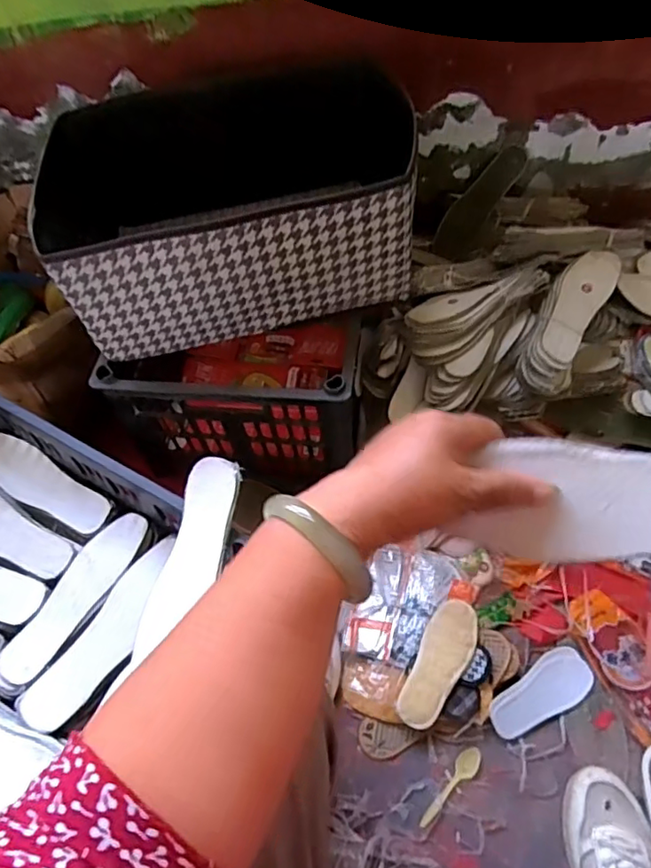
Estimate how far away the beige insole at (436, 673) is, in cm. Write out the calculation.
Opposite edges: (465, 601), (413, 729)
Physical size across the line of sight ~ 17.5 cm
Apparent size = sqrt((465 - 413)**2 + (729 - 601)**2) = 138 px
Focal length ~ 590 px
Depth = focal length * physical size / apparent size = 590 * 17.5 / 138 = 74.8 cm
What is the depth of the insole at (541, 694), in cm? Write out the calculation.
Opposite edges: (495, 731), (585, 660)
Physical size across the line of sight ~ 14.5 cm
Apparent size = sqrt((585 - 495)**2 + (731 - 660)**2) = 115 px
Depth = focal length * physical size / apparent size = 590 * 14.5 / 115 = 74.4 cm
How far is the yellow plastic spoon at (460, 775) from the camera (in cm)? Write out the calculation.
Opposite edges: (473, 746), (425, 829)
Physical size across the line of sight ~ 11.3 cm
Apparent size = sqrt((473 - 425)**2 + (829 - 746)**2) = 96 px
Depth = focal length * physical size / apparent size = 590 * 11.3 / 96 = 69.4 cm
